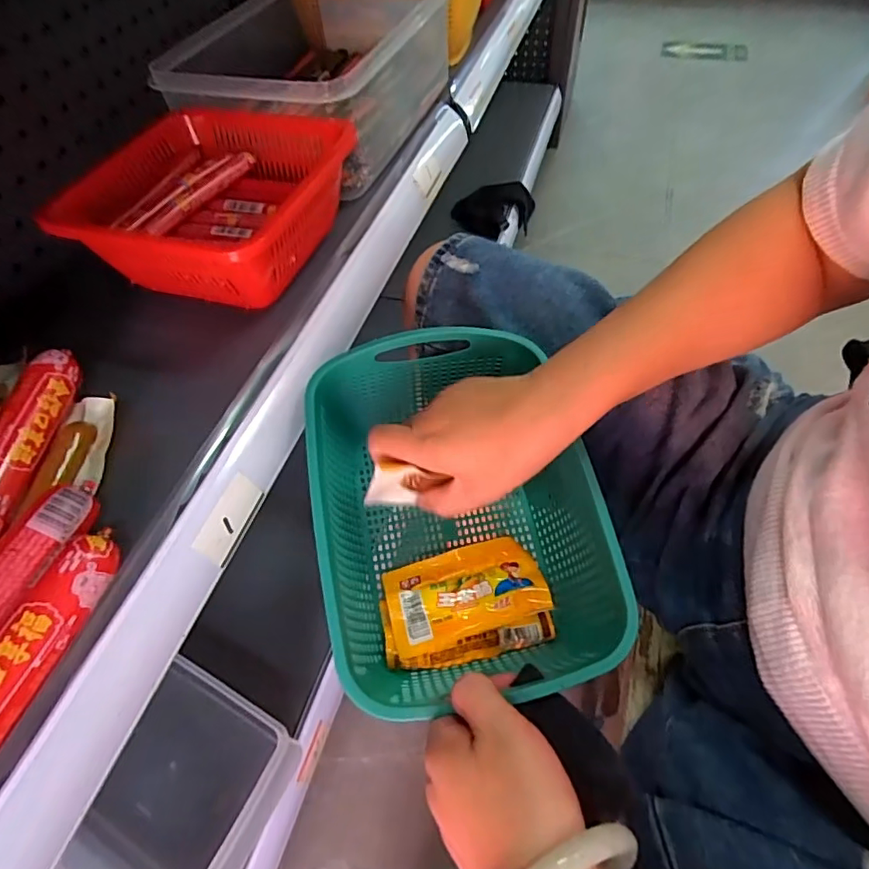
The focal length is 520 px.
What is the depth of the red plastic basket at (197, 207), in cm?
41.8
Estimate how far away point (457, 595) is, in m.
0.378
